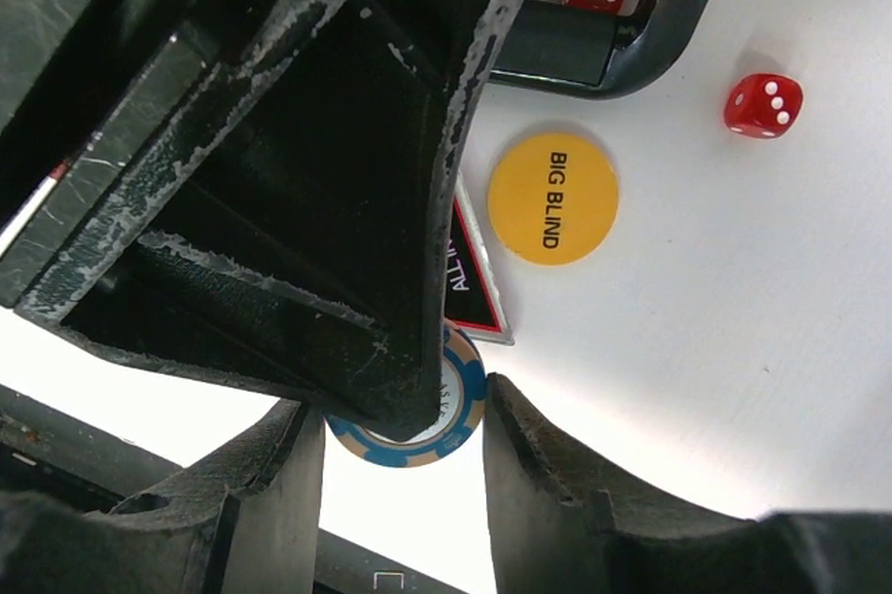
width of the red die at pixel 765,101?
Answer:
Approximately 0.022 m.
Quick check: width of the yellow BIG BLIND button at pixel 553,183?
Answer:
roughly 0.047 m
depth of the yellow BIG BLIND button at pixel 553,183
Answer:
About 0.216 m from the camera.
